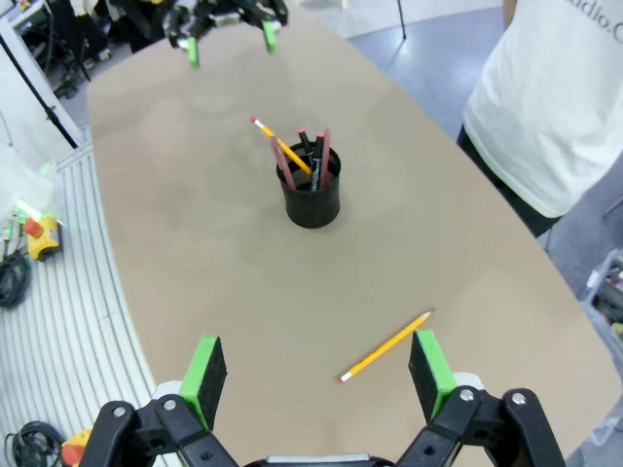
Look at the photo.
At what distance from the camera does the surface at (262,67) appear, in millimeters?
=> 688 mm
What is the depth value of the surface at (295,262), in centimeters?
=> 49.8 cm
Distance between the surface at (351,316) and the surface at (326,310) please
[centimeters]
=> 3.5 cm
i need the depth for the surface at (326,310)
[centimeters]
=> 46.6 cm
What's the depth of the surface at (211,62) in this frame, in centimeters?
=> 71.1 cm
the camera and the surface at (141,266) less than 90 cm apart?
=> yes
